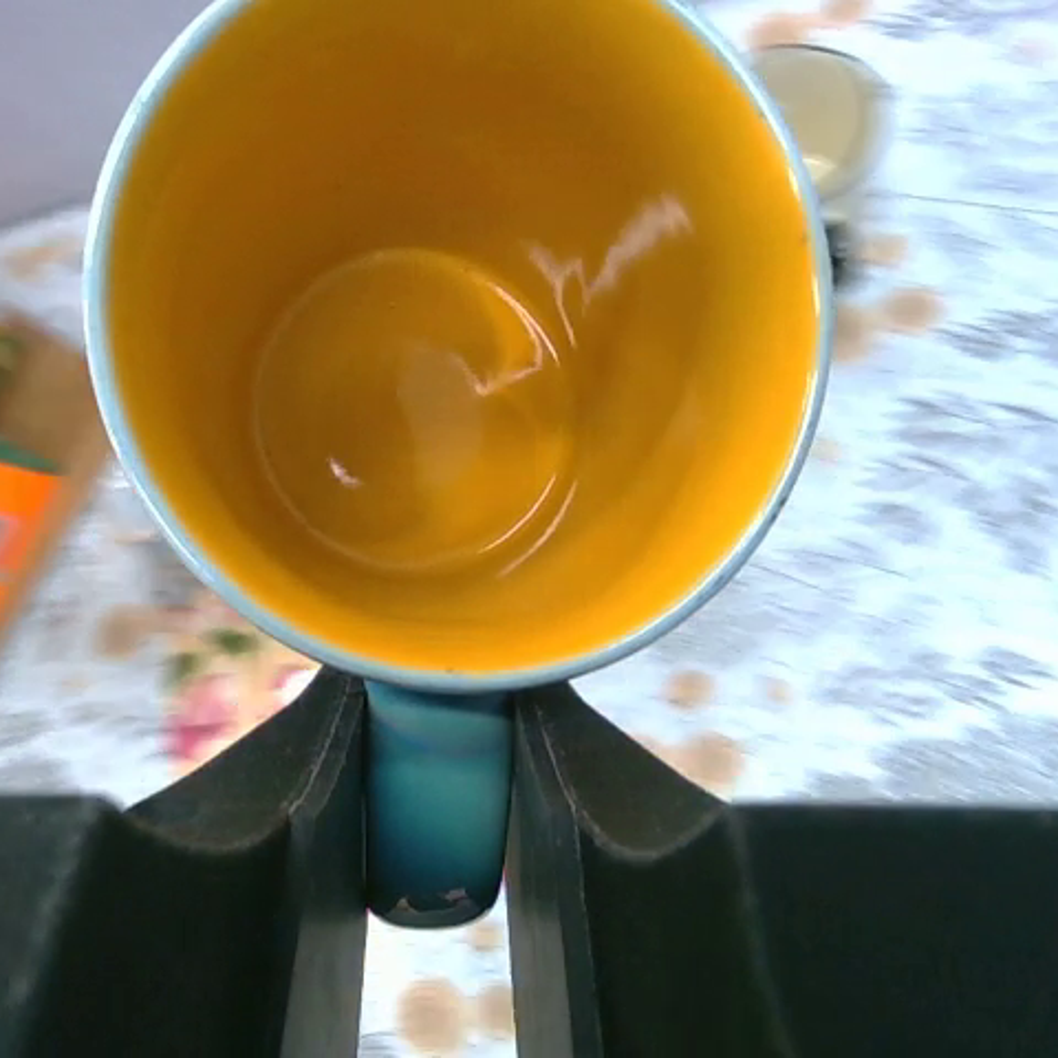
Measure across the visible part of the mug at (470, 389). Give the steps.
Physical size ≈ 7.9 cm
Edge pixels: (179, 552), (814, 198)
Size in the image = √((814 − 179)² + (552 − 198)²) = 727 px
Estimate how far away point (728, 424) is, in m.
0.107
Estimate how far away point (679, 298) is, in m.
0.116
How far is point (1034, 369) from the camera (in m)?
0.434
